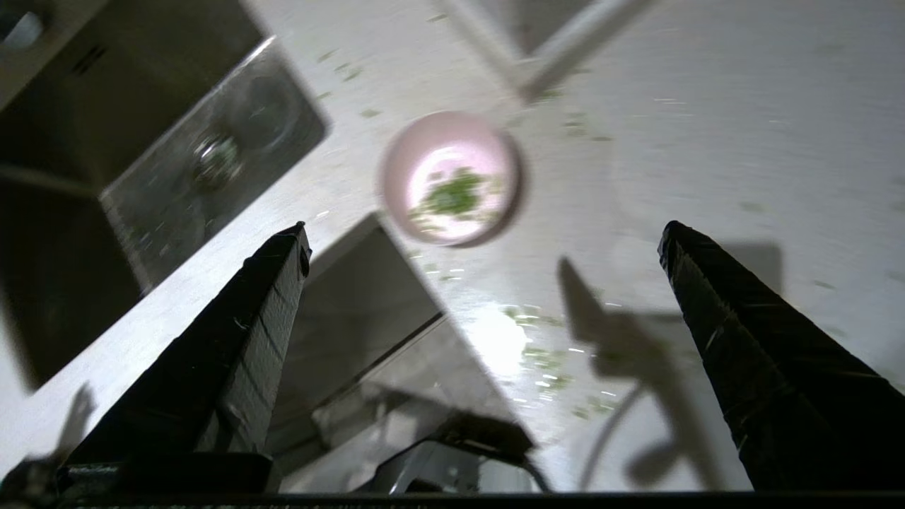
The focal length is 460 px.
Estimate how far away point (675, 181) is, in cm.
37.9
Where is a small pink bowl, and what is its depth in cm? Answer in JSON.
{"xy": [450, 140], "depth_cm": 44.0}
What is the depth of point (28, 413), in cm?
55.3
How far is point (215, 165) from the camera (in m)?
0.807
